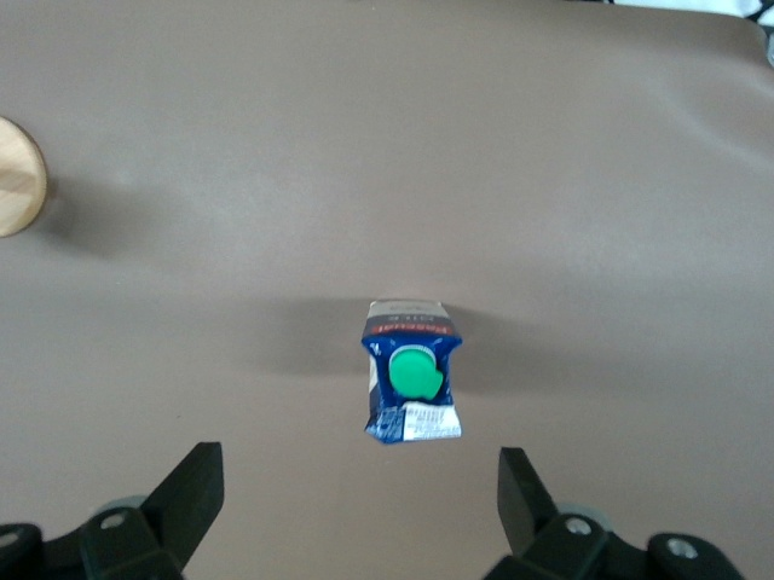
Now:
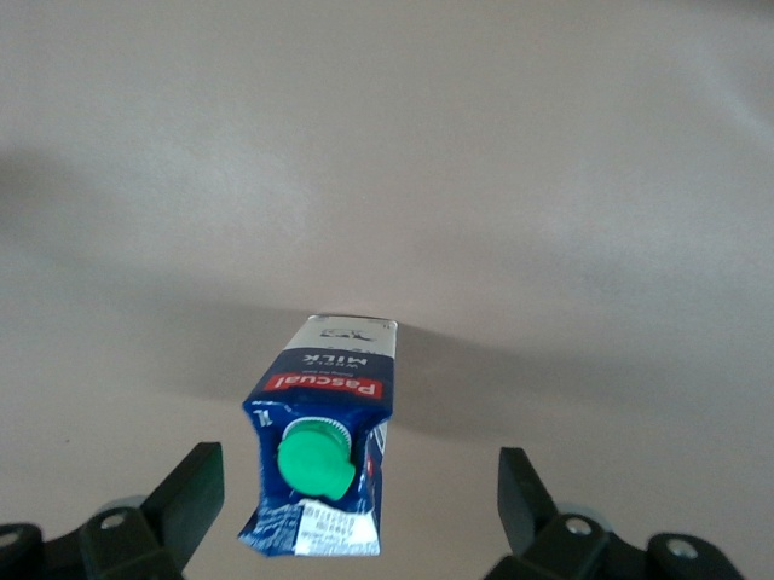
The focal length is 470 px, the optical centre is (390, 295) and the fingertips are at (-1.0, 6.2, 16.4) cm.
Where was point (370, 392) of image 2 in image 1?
[444, 331]
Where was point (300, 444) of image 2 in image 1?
[403, 362]
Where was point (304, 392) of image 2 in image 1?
[399, 332]
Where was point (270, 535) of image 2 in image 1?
[385, 428]
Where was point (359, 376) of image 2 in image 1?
[433, 324]
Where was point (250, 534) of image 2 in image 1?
[374, 425]
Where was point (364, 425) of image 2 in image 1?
[443, 351]
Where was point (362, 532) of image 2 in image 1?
[449, 419]
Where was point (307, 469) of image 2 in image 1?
[409, 379]
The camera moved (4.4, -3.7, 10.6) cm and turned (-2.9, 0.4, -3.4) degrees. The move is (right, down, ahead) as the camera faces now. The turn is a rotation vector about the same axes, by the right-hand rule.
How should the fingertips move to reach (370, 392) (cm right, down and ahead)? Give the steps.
Same point in image 1: (444, 331)
Lens distortion: small
Corrected for the turn = (444, 331) rotated by (2.9, -0.4, 3.4) degrees = (439, 310)
Disparity in y = 310 − 392 = -82 px
Pixels from centre = 310 − 295 = 15 px
Depth = (focal length × move down − pixels from centre × move ahead) / disparity = (470 × (-3.7) − 15 × 10.6) / (-82) = (-1739 − 159) / (-82) = -1898 / (-82) = 23.1 cm
Right of the camera = (x − centre x) × depth / focal length = (370 − 390) × 23.1 / 470 = -1.0 cm
Down from the camera = (y − centre y) × depth / focal length = (392 − 295) × 23.1 / 470 = 4.8 cm
From the fingertips = (right, down, depth) − fingertips = (-1.0, 4.8, 23.1) − (-1.0, 6.2, 16.4) = (0.0, -1.4, 6.7) cm
Between the fingers? no
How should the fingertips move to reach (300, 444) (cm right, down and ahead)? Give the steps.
Same point in image 1: (403, 362)
Lens distortion: small
Corrected for the turn = (403, 362) rotated by (2.9, -0.4, 3.4) degrees = (396, 338)
Disparity in y = 338 − 444 = -106 px
Pixels from centre = 338 − 295 = 43 px
Depth = (focal length × move down − pixels from centre × move ahead) / disparity = (470 × (-3.7) − 43 × 10.6) / (-106) = (-1739 − 455.8) / (-106) = -2194.8 / (-106) = 20.7 cm
Right of the camera = (x − centre x) × depth / focal length = (300 − 390) × 20.7 / 470 = -4.0 cm
Down from the camera = (y − centre y) × depth / focal length = (444 − 295) × 20.7 / 470 = 6.6 cm
From the fingertips = (right, down, depth) − fingertips = (-4.0, 6.6, 20.7) − (-1.0, 6.2, 16.4) = (-3.0, 0.4, 4.3) cm
Between the fingers? no
